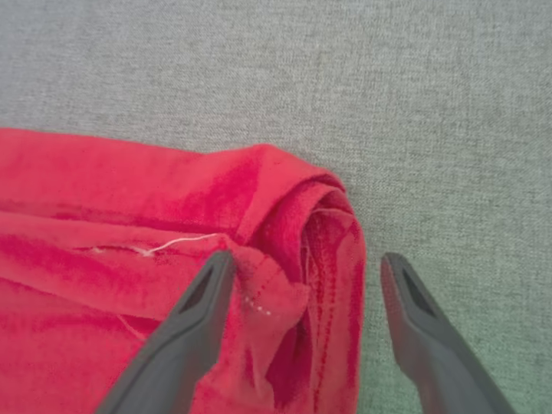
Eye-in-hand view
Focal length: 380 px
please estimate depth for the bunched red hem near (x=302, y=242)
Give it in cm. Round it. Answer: 12
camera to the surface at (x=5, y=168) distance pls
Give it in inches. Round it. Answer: 6
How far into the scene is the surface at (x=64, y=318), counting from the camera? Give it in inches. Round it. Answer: 6
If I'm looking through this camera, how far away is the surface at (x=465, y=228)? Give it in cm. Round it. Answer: 13
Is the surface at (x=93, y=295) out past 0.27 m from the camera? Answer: No.
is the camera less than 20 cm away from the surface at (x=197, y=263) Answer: Yes.
